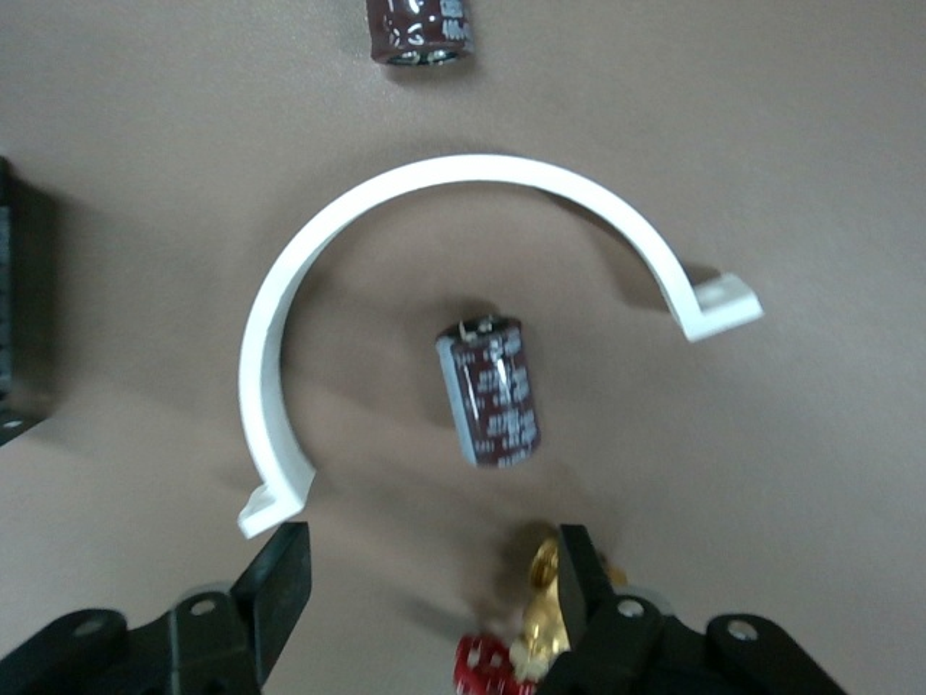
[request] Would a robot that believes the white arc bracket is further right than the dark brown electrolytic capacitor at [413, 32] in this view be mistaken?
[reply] no
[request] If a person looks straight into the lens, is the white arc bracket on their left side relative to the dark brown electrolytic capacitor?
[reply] yes
